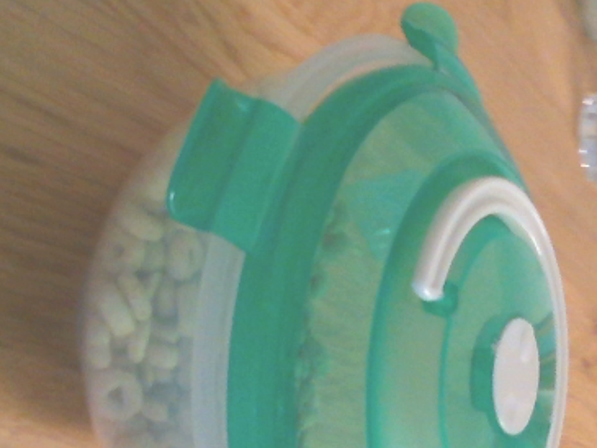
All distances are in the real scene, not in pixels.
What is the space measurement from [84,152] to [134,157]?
2.1 centimetres

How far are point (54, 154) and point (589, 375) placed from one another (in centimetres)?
51.7

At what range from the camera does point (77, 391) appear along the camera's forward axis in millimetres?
292

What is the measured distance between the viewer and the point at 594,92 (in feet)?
2.261

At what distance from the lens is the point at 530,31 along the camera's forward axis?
58.5 centimetres

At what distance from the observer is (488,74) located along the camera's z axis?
53.5cm

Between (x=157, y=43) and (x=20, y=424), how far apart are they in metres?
0.126

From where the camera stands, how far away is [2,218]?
26.9 cm

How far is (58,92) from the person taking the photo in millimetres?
285

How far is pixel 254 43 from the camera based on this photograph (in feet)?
1.196

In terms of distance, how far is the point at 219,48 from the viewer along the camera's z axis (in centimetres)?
34.7

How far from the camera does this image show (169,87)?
0.325 metres

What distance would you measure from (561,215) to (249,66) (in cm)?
34.4

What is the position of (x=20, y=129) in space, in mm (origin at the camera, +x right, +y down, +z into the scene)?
(-76, -26, 274)

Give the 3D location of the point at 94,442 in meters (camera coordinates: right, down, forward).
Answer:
(-0.062, 0.066, 0.298)

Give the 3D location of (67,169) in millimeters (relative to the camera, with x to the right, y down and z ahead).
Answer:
(-67, -16, 289)
